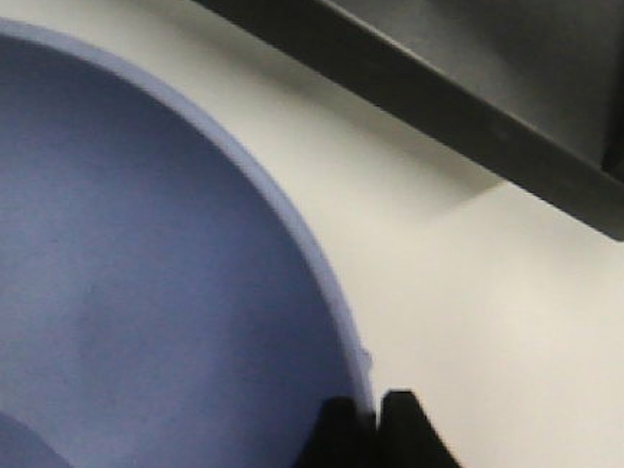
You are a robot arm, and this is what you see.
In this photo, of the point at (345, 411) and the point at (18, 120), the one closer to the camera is the point at (345, 411).
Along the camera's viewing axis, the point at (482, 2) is 20.7 cm out.
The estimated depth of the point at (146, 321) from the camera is 19.5 cm.
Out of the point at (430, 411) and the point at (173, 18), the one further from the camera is the point at (430, 411).
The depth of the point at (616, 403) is 42.6 cm.
